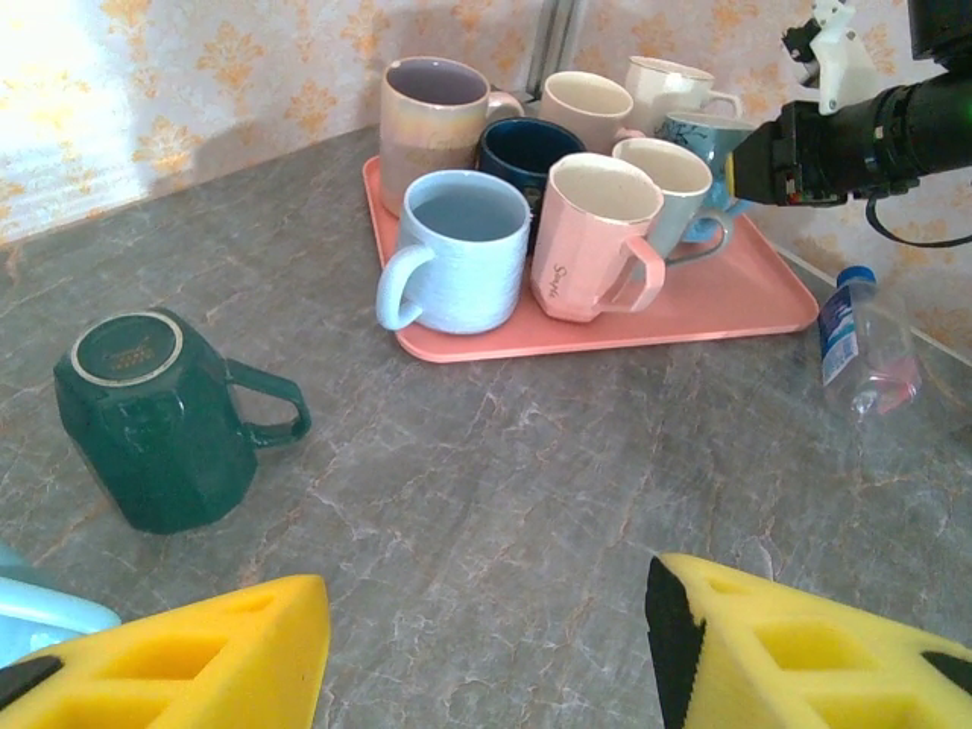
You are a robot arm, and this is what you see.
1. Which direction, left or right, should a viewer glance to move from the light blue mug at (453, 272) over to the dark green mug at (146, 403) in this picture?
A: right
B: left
B
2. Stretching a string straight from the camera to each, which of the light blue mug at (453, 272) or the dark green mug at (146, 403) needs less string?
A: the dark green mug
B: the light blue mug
A
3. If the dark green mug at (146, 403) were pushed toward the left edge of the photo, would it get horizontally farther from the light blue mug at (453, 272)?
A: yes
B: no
A
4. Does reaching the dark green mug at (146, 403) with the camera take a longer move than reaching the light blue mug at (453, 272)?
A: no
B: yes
A
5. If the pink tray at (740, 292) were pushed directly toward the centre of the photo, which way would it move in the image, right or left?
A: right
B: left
B
